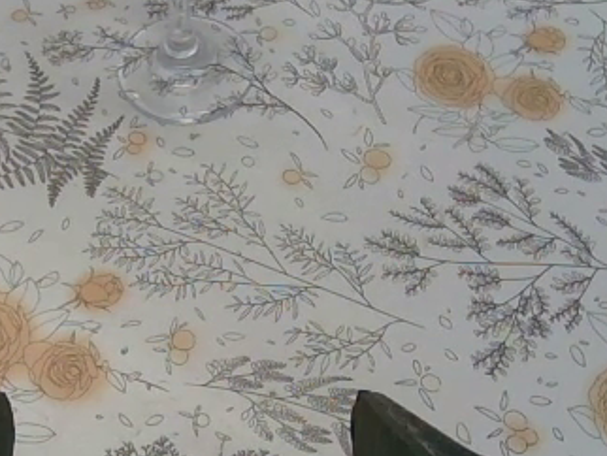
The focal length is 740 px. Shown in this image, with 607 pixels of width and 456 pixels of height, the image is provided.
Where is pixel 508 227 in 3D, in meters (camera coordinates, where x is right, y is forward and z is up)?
(0.092, 0.360, -0.001)

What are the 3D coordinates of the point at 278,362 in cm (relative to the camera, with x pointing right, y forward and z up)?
(-1.1, 31.5, -5.8)

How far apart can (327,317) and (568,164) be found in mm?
143

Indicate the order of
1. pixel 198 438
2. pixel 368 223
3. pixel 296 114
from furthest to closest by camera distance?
pixel 296 114 > pixel 368 223 > pixel 198 438

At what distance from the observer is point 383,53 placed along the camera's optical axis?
405 mm

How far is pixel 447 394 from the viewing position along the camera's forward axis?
316 mm

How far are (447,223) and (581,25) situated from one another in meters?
0.14

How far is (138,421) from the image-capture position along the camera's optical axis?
0.969 ft

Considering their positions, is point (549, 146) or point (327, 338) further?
point (549, 146)

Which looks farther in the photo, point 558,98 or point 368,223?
point 558,98

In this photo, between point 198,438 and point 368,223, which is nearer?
point 198,438

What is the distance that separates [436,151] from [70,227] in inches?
7.04

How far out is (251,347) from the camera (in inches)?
12.49

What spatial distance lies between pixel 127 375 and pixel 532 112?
0.778 feet

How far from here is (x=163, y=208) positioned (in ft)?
1.14

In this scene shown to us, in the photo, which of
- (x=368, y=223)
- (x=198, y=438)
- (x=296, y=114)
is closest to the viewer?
(x=198, y=438)

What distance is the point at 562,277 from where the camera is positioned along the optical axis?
1.146ft

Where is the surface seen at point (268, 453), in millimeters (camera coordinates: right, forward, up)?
(-14, 295, -92)

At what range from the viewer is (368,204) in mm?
358

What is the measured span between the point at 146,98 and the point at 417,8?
154 millimetres

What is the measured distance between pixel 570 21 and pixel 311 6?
135 mm

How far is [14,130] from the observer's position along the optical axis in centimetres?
36.1

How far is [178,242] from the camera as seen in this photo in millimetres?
339
